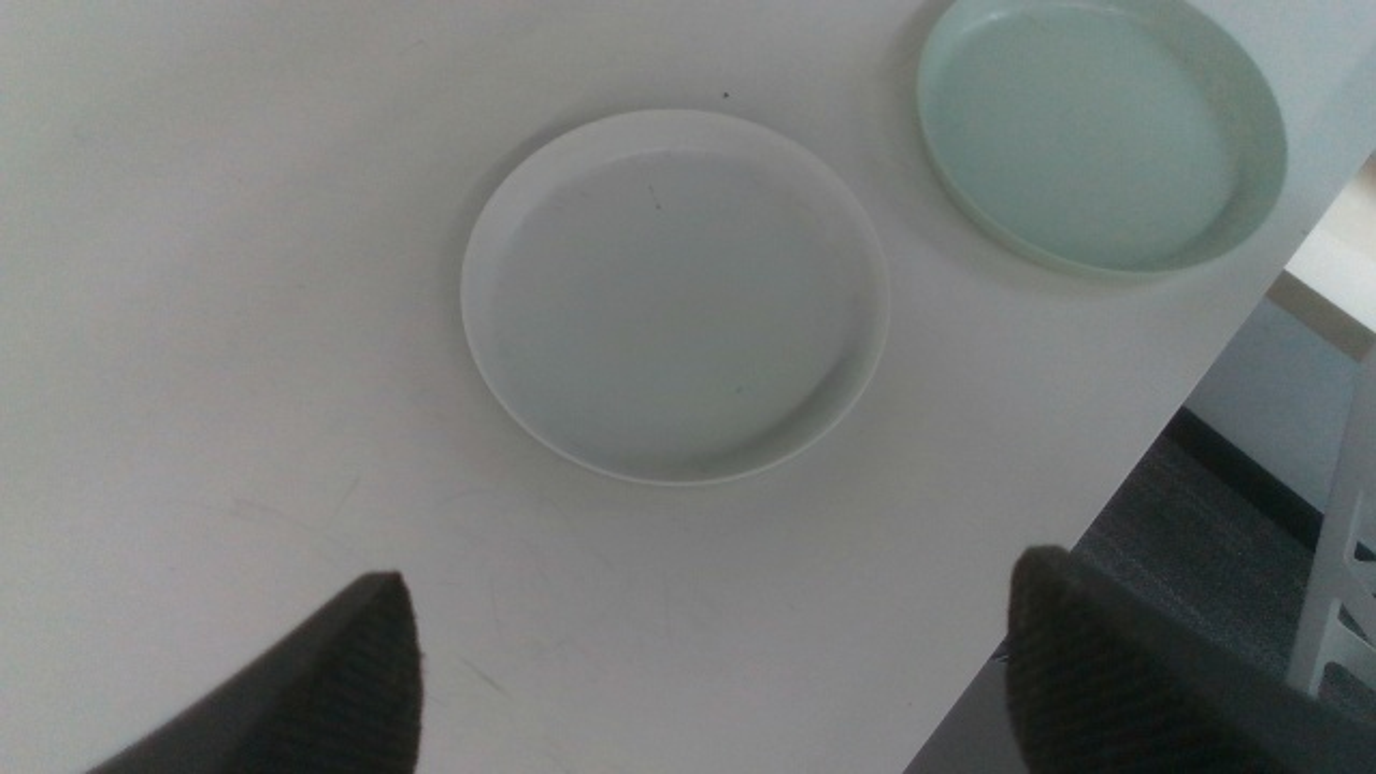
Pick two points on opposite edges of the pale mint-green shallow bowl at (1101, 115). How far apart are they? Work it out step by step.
Physical size ≈ 18.5 cm
Edges: (925, 137), (1284, 137)
Apparent size = 1284 - 925 = 359 px
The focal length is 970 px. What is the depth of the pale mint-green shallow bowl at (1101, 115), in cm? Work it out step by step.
Distance from the camera = focal length × physical size / apparent size = 970 × 18.5 / 359 = 50.0 cm
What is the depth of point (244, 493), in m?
0.410
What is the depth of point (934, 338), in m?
0.462
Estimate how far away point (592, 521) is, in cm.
41.4
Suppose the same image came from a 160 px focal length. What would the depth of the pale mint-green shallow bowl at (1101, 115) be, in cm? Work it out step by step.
Distance from the camera = focal length × physical size / apparent size = 160 × 18.5 / 359 = 8.2 cm
